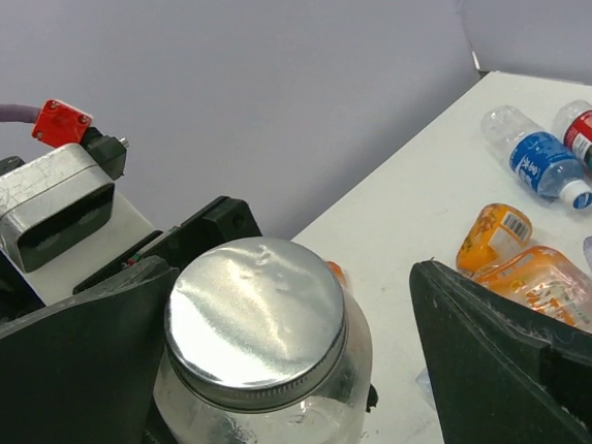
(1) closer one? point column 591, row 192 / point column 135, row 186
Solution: point column 591, row 192
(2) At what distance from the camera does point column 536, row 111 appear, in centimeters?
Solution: 69.6
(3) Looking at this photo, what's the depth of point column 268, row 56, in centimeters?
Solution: 69.0
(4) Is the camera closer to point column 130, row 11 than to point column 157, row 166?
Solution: Yes
